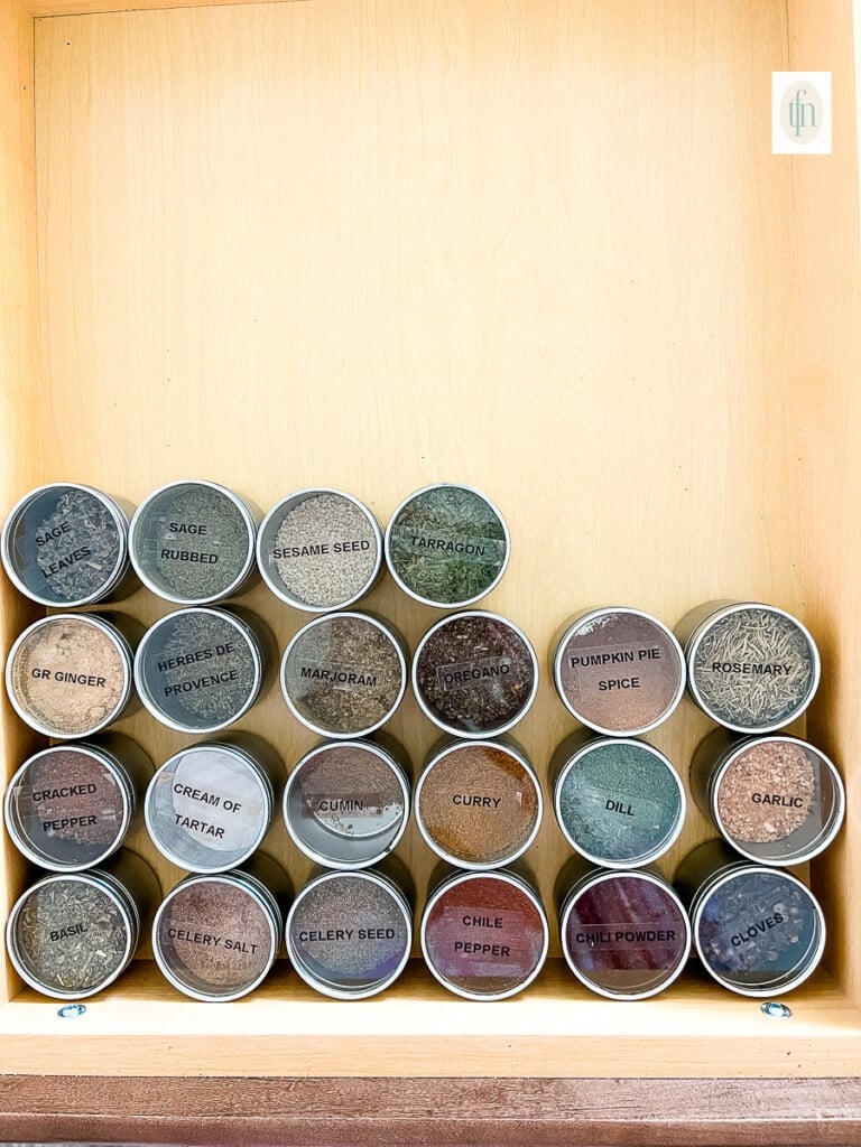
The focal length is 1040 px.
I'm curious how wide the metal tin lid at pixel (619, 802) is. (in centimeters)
6.5
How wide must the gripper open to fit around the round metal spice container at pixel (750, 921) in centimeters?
6.2
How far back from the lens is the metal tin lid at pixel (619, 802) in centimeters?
50.9
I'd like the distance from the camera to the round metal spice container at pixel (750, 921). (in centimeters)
50.9
